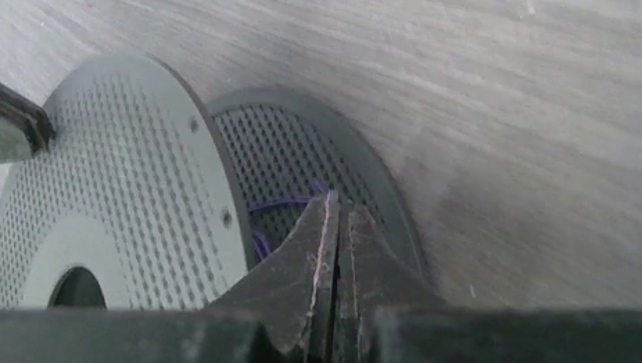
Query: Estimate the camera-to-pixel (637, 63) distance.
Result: Somewhere near 14.2 cm.
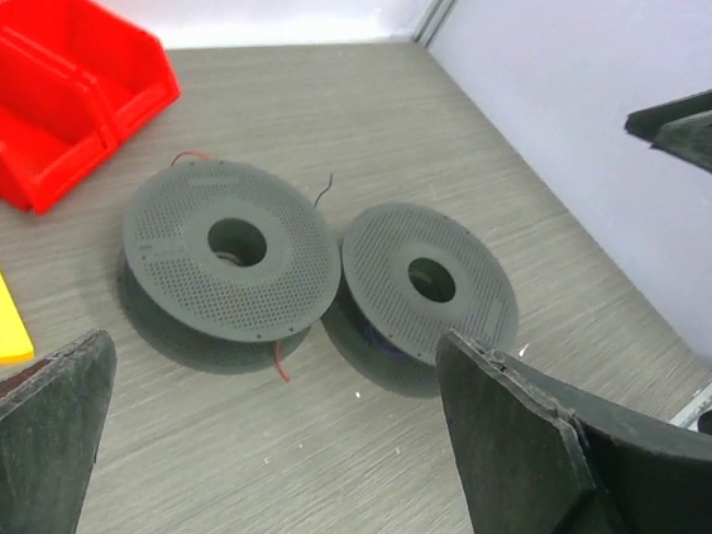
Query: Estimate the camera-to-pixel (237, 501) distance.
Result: Somewhere near 41.9 cm.
